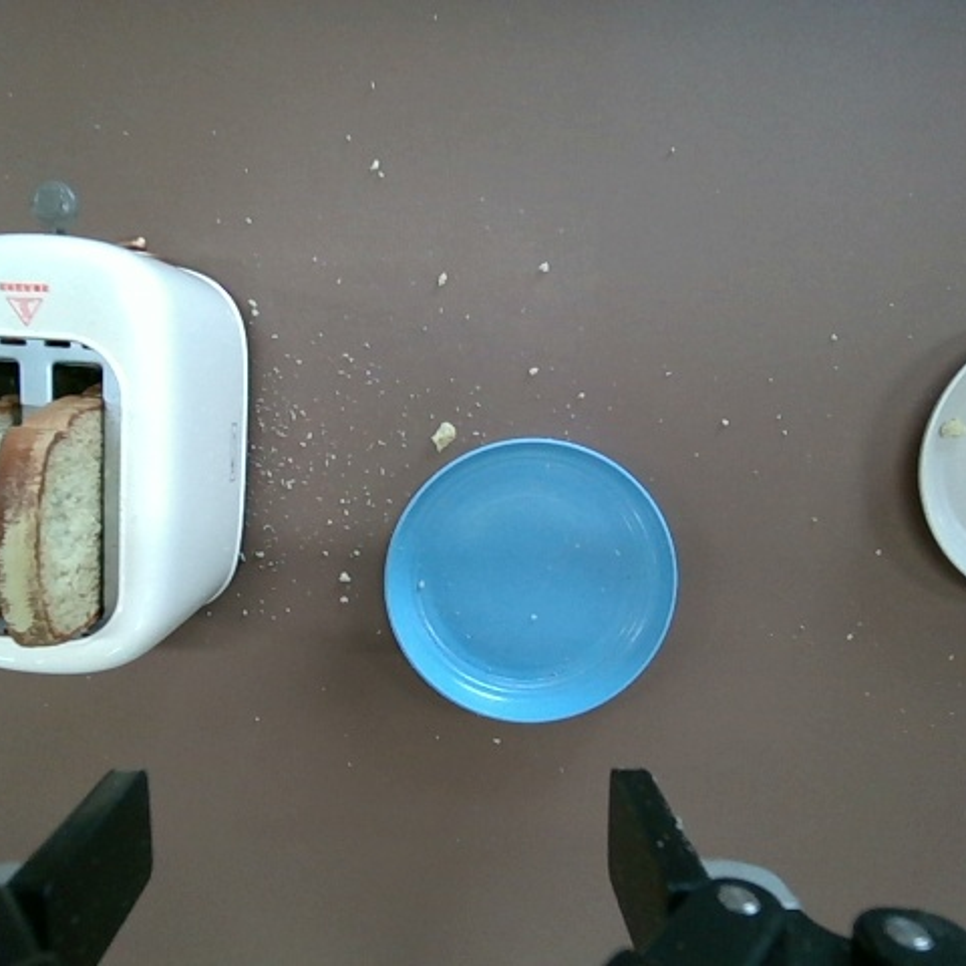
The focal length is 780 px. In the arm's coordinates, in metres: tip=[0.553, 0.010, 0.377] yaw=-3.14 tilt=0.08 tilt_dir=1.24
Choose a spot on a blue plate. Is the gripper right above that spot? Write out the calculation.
Blue plate: at (530, 572)
Going straight down, the gripper lands at: (429, 496)
Offset right in the image ≈ 0.068 m
Offset up in the image ≈ -0.057 m
Image right, in the arm's axes = (cos(yaw), sin(yaw)) = (cos(-3.14), sin(-3.14)) = (-1.000, -0.002)
Image up, in the arm's axes = (-sin(yaw), cos(yaw)) = (0.002, -1.000)
Move = offset right · image right + offset up · image up = 0.068 · (-1.000, -0.002) + (-0.057) · (0.002, -1.000) = (-0.068, 0.057) m
New position = tip + move = (0.553, 0.010) + (-0.068, 0.057) = (0.485, 0.067) m
Length of the move = √((-0.068)² + 0.057²) = 0.089 m
Lined up (within 0.02 m)? 0.089 ≥ 0.02, so no
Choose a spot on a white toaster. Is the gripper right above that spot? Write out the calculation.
White toaster: at (33, 316)
Going straight down, the gripper lands at: (429, 496)
Offset right in the image ≈ -0.183 m
Offset up in the image ≈ 0.113 m
Image right, in the arm's axes = (cos(yaw), sin(yaw)) = (cos(-3.14), sin(-3.14)) = (-1.000, -0.002)
Image up, in the arm's axes = (-sin(yaw), cos(yaw)) = (0.002, -1.000)
Move = offset right · image right + offset up · image up = -0.183 · (-1.000, -0.002) + 0.113 · (0.002, -1.000) = (0.183, -0.113) m
New position = tip + move = (0.553, 0.010) + (0.183, -0.113) = (0.736, -0.103) m
Length of the move = √(0.183² + (-0.113)²) = 0.215 m
Lined up (within 0.02 m)? 0.215 ≥ 0.02, so no
